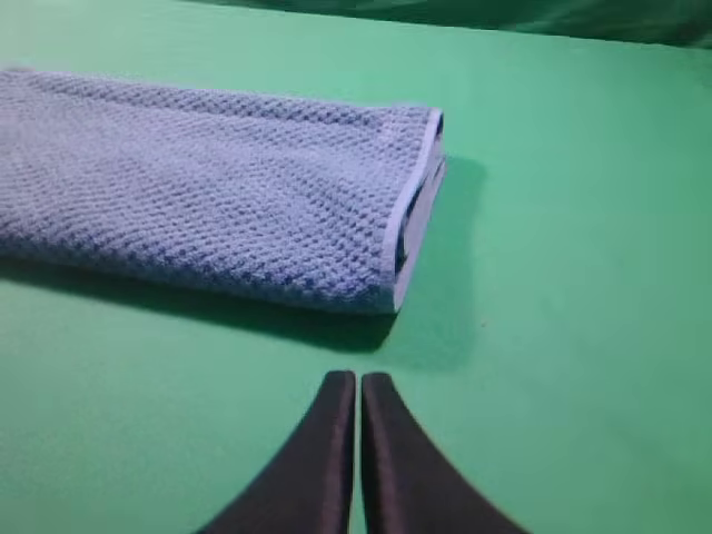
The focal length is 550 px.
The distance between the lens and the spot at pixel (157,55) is 23.1 inches.
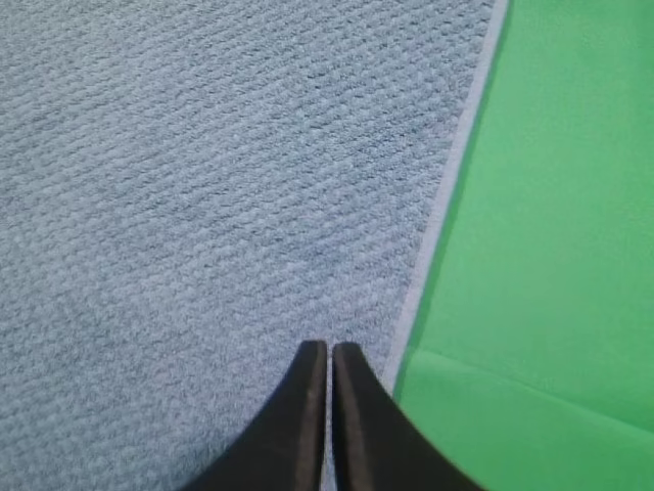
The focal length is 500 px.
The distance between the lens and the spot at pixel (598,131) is 10.0 inches.
